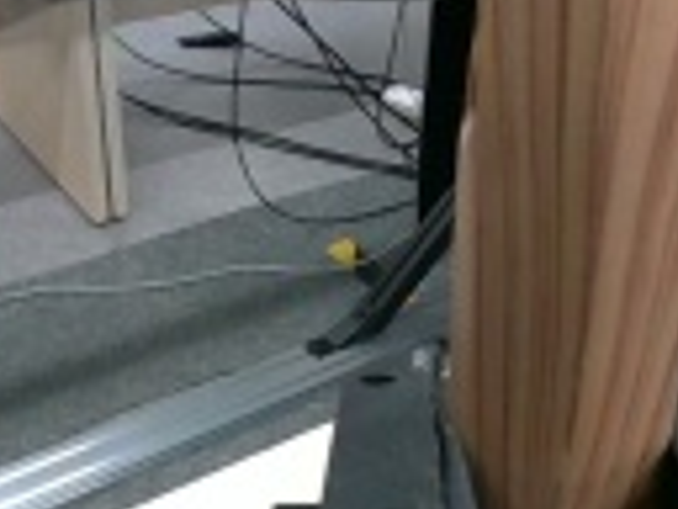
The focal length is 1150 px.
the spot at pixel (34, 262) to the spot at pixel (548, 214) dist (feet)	6.0
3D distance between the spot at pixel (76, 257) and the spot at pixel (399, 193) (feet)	1.9
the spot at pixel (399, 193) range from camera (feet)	6.8
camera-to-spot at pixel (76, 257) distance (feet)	6.1
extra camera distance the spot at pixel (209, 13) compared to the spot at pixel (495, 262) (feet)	8.3
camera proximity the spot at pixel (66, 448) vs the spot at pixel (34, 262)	spot at pixel (66, 448)
